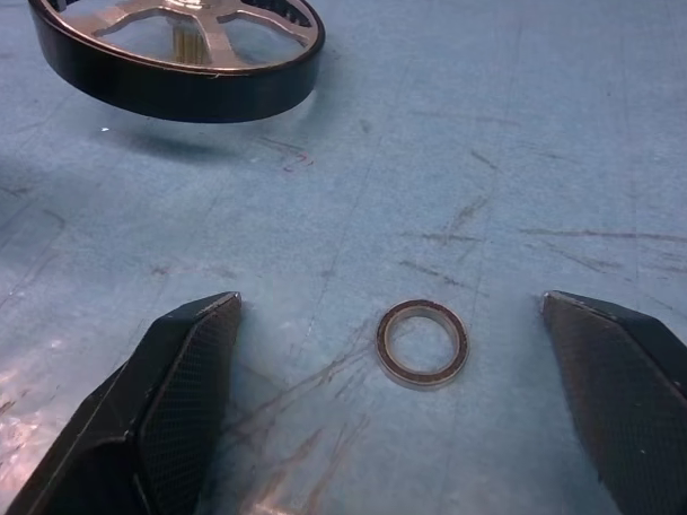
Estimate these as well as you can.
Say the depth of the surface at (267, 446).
0.089 m

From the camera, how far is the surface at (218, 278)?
0.111 m

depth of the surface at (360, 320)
0.105 m

